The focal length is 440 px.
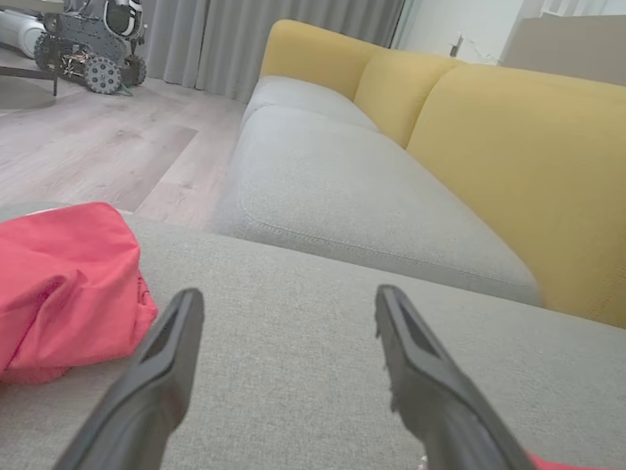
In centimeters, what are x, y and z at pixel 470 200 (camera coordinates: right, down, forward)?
(39.8, -8.7, 114.1)

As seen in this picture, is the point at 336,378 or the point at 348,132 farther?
the point at 348,132

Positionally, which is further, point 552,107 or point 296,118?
point 296,118

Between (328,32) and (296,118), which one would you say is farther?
(328,32)

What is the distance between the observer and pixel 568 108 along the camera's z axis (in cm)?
91.2

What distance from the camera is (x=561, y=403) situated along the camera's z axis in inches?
13.91

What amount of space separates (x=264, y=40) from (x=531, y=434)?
3.50 meters

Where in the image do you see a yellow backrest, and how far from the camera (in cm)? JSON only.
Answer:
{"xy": [609, 180], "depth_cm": 74.6}

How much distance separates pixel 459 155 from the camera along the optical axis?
127.9cm

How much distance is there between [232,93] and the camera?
349.4 cm

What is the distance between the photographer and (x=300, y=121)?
133.9 centimetres

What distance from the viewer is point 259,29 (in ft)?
10.96

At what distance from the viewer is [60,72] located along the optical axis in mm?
2477

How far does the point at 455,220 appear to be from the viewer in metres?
0.84

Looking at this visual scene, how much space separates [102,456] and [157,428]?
1.2cm

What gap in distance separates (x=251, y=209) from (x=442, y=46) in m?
2.14

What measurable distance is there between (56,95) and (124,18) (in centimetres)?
65.8

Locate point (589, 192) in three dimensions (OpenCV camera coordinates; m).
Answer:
(0.476, -0.072, 0.779)
